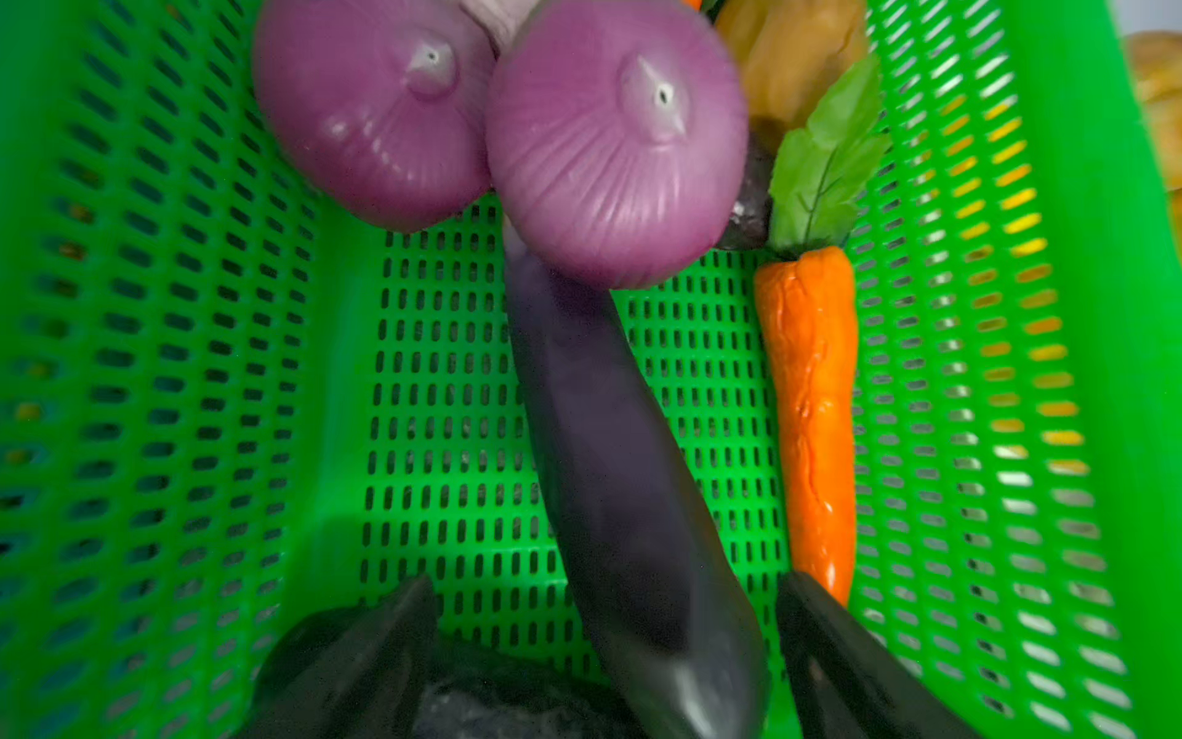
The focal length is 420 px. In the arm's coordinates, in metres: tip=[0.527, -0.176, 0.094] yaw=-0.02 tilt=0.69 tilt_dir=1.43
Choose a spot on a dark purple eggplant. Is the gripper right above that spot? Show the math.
Dark purple eggplant: at (671, 627)
Spot straight below the gripper: (585, 578)
Offset right in the image ~ 0.022 m
Offset up in the image ~ -0.010 m
Image right, in the arm's axes = (cos(yaw), sin(yaw)) = (cos(-0.02), sin(-0.02)) = (1.000, -0.020)
Image up, in the arm's axes = (-sin(yaw), cos(yaw)) = (0.020, 1.000)
Move = offset right * image right + offset up * image up = 0.022 * (1.000, -0.020) + (-0.010) * (0.020, 1.000) = (0.022, -0.010) m
Target = tip + move = (0.527, -0.176) + (0.022, -0.010) = (0.549, -0.186) m
Distance to move = sqrt(0.022**2 + (-0.010)**2) = 0.024 m
Lined up (within 0.02 m)? 0.024 >= 0.02, so no
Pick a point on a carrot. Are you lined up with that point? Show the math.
Carrot: at (806, 311)
Spot straight below the gripper: (585, 578)
Offset right in the image ~ 0.079 m
Offset up in the image ~ 0.079 m
Image right, in the arm's axes = (cos(yaw), sin(yaw)) = (cos(-0.02), sin(-0.02)) = (1.000, -0.020)
Image up, in the arm's axes = (-sin(yaw), cos(yaw)) = (0.020, 1.000)
Move = offset right * image right + offset up * image up = 0.079 * (1.000, -0.020) + 0.079 * (0.020, 1.000) = (0.081, 0.077) m
Target = tip + move = (0.527, -0.176) + (0.081, 0.077) = (0.608, -0.099) m
Distance to move = sqrt(0.081**2 + 0.077**2) = 0.112 m
Lined up (within 0.02 m)? 0.112 >= 0.02, so no
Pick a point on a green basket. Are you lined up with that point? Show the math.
Green basket: at (265, 444)
Spot straight below the gripper: (585, 578)
Offset right in the image ~ -0.099 m
Offset up in the image ~ 0.035 m
Image right, in the arm's axes = (cos(yaw), sin(yaw)) = (cos(-0.02), sin(-0.02)) = (1.000, -0.020)
Image up, in the arm's axes = (-sin(yaw), cos(yaw)) = (0.020, 1.000)
Move = offset right * image right + offset up * image up = -0.099 * (1.000, -0.020) + 0.035 * (0.020, 1.000) = (-0.098, 0.037) m
Target = tip + move = (0.527, -0.176) + (-0.098, 0.037) = (0.429, -0.139) m
Distance to move = sqrt((-0.098)**2 + 0.037**2) = 0.105 m
Lined up (within 0.02 m)? 0.105 >= 0.02, so no
